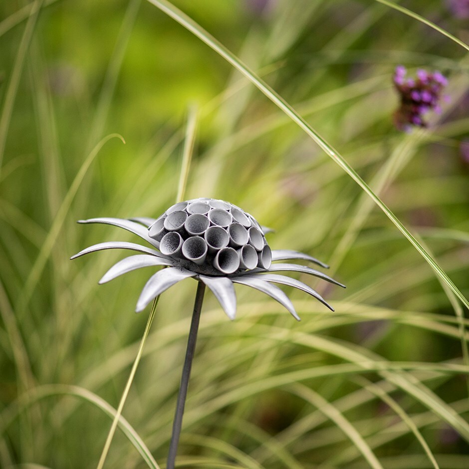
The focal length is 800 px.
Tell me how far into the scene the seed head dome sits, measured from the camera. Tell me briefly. Roughly 390 millimeters.
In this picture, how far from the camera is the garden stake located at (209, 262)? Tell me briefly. Looks like 389 millimeters.
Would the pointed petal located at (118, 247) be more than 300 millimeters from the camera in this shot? yes
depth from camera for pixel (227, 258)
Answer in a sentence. I'd say 387 millimeters.
